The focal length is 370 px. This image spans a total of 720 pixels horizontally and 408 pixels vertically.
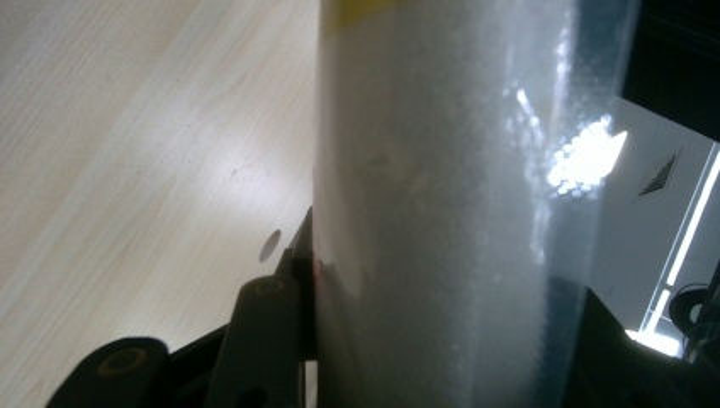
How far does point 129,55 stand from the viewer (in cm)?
18.0

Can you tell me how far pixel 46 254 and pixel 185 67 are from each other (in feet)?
0.41

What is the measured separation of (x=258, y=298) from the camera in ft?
0.24

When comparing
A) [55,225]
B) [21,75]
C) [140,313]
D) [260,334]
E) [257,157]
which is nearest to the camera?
[260,334]

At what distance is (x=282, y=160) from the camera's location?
1.403 ft

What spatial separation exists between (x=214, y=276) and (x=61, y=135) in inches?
10.66

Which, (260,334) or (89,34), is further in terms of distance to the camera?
(89,34)

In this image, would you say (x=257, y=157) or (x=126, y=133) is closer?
(x=126, y=133)

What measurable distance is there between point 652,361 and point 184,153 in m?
0.27

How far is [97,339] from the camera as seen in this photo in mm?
268

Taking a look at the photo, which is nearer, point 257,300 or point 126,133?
point 257,300

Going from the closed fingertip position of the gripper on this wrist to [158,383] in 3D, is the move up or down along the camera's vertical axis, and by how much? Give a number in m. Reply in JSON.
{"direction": "down", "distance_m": 0.022}

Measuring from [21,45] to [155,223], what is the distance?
0.15 metres

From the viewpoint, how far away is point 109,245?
0.763ft

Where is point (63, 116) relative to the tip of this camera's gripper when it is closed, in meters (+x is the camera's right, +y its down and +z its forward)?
(-0.141, -0.046, 0.052)

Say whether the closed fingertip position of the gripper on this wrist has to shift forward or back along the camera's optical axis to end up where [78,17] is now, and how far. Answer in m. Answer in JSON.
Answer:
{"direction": "forward", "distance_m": 0.038}

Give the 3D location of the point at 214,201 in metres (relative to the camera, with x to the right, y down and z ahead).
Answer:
(-0.130, -0.002, 0.332)

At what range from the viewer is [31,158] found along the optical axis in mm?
161

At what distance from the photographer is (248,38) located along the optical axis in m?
0.26

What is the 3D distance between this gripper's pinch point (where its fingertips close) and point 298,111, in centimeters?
31.6

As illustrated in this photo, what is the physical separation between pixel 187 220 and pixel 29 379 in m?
0.14

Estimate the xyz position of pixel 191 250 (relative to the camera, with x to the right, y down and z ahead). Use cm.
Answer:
(-15.3, 4.3, 33.5)

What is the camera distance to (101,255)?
0.23 metres

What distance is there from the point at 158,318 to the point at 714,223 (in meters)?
3.02

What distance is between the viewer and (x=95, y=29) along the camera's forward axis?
0.521ft

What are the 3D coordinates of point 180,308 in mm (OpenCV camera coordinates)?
(-182, 107, 374)

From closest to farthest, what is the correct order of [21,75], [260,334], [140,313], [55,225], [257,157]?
[260,334] → [21,75] → [55,225] → [140,313] → [257,157]
